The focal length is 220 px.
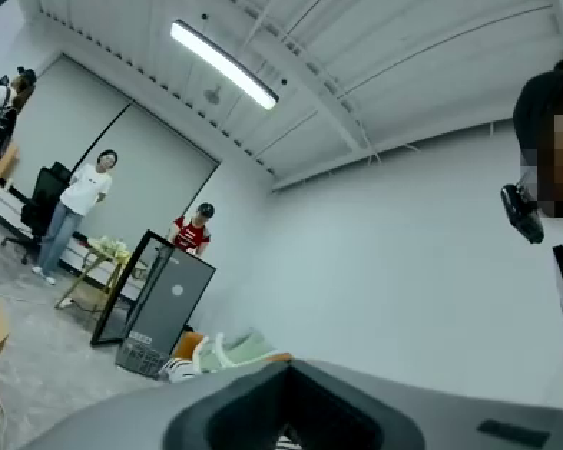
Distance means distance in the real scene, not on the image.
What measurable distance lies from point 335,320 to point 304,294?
366 millimetres

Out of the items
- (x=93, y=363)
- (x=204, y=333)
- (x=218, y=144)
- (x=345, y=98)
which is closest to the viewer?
(x=93, y=363)

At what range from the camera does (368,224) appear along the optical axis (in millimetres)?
1410

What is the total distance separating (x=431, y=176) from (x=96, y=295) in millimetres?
2777

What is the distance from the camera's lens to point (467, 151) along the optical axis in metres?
1.08

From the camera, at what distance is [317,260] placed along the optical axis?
160.0 cm

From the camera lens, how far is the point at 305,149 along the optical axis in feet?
7.66

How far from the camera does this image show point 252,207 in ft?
9.42

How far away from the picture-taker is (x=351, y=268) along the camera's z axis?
4.274ft

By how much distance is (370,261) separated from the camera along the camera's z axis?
122.7 cm

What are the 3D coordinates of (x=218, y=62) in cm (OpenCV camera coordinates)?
(-45.2, -120.0, 138.6)

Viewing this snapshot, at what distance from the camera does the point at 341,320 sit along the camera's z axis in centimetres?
112.7

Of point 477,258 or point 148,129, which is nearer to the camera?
point 477,258

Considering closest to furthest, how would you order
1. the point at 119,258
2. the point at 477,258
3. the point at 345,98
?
the point at 477,258, the point at 119,258, the point at 345,98

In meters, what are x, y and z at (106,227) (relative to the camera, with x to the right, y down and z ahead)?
(-1.976, -0.026, 2.075)

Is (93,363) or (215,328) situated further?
(215,328)

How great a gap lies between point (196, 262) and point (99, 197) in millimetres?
1336

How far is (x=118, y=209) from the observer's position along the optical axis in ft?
7.06

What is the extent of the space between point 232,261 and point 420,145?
2.31m

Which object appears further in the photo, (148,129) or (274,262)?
(148,129)

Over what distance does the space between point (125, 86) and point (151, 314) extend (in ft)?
8.73

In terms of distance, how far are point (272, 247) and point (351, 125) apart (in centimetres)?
136.3

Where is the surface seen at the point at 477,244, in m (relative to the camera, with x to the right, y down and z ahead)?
(0.900, 0.063, 0.790)
